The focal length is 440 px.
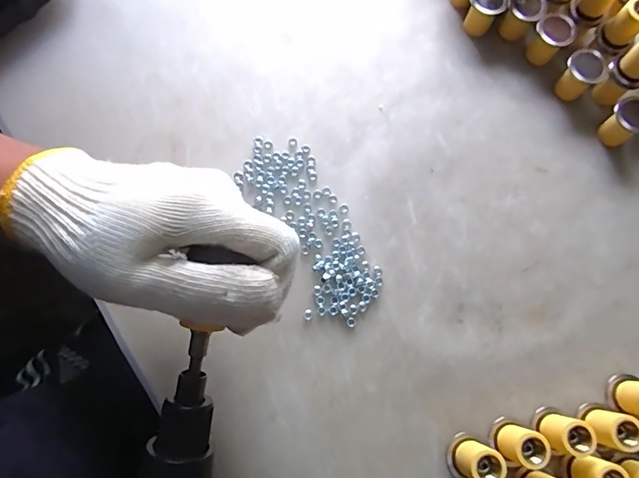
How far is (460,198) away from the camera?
13.66 inches

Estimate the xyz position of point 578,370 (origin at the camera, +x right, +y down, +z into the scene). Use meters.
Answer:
(0.186, 0.094, 0.317)

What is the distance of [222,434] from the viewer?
0.294 meters

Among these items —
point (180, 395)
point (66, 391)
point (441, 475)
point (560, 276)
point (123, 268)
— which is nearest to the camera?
point (123, 268)

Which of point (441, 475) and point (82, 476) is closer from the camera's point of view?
point (441, 475)

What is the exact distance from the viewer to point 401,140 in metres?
0.359

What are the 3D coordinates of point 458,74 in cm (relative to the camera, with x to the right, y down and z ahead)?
(11.9, -14.0, 37.7)

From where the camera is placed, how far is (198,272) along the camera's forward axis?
18.6cm

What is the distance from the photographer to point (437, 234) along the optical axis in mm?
339

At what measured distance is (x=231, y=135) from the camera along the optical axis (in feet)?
1.147

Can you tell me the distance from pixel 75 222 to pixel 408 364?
0.747ft

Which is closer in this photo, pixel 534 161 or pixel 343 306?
pixel 343 306

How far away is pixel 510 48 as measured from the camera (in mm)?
386

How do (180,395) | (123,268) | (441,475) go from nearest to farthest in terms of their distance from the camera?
(123,268) → (180,395) → (441,475)

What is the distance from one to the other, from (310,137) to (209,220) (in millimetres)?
181

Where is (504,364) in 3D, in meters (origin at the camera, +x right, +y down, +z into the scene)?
(0.132, 0.090, 0.315)

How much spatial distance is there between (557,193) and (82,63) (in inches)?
15.70

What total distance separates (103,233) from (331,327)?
0.567ft

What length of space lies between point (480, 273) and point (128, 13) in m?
0.358

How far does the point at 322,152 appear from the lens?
34.8 centimetres

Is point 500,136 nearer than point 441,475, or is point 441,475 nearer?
point 441,475

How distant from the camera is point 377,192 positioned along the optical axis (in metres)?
0.346

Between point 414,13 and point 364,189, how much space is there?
6.87 inches
